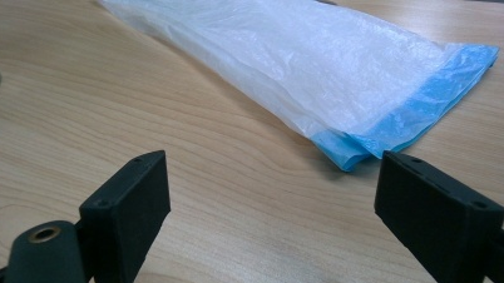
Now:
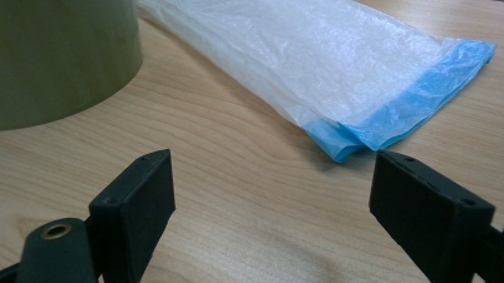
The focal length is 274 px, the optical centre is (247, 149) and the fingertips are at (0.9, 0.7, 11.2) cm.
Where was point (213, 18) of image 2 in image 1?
[219, 33]
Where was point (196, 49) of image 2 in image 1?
[203, 64]
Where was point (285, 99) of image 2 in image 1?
[292, 111]
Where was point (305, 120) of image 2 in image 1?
[312, 131]
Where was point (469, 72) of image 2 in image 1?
[473, 76]
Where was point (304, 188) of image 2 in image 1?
[313, 197]
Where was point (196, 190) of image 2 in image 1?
[210, 202]
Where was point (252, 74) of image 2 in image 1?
[260, 87]
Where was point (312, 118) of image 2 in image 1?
[319, 129]
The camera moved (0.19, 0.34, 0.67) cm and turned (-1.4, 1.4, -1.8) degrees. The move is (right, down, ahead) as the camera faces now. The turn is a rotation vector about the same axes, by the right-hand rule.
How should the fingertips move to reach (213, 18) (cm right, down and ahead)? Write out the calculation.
Match in image 1: (219, 33)
Lens distortion: small
With the camera's turn undone = (219, 33) rotated by (1.4, -1.4, 1.8) degrees = (216, 24)
Shift in y = 24 − 18 = 6 px, too small to triangulate
Estimated depth ≈ 29.4 cm
Right of the camera ≈ -3.7 cm
Down from the camera ≈ -14.3 cm
From the fingertips = (right, down, depth) − fingertips = (-3.7, -14.3, 29.4) − (0.9, 0.7, 11.2) = (-4.6, -15.0, 18.2) cm
If I closed now, would that point be between the fingertips? no
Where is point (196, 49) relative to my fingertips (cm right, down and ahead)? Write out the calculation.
Match in image 1: (203, 64)
Lens distortion: small
With the camera's turn undone = (203, 64) rotated by (1.4, -1.4, 1.8) degrees = (199, 55)
Shift in y = 55 − 49 = 6 px, too small to triangulate
Estimated depth ≈ 26.1 cm
Right of the camera = (x − centre x) × depth / focal length = (196 − 247) × 26.1 / 274 = -4.9 cm
Down from the camera = (y − centre y) × depth / focal length = (49 − 149) × 26.1 / 274 = -9.5 cm
From the fingertips = (right, down, depth) − fingertips = (-4.9, -9.5, 26.1) − (0.9, 0.7, 11.2) = (-5.8, -10.2, 14.9) cm
If I closed now, would that point be between the fingertips? no
